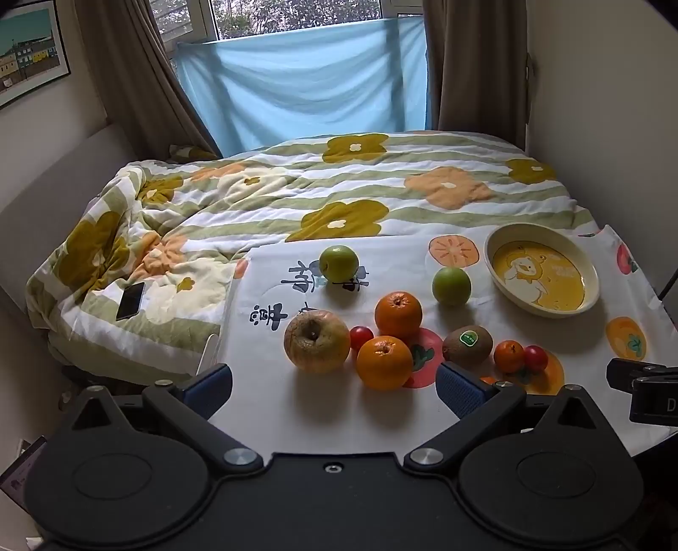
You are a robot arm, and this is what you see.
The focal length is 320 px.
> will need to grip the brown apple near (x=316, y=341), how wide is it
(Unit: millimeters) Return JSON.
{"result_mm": 72}
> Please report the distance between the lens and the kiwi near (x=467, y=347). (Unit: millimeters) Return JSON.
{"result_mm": 321}
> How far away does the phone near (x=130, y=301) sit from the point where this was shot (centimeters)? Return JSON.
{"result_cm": 77.6}
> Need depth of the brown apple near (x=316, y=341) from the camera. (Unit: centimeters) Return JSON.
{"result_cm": 33.2}
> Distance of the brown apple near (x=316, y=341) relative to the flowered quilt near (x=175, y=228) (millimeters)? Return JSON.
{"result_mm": 933}
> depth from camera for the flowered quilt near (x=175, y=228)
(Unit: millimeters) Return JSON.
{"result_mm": 1025}
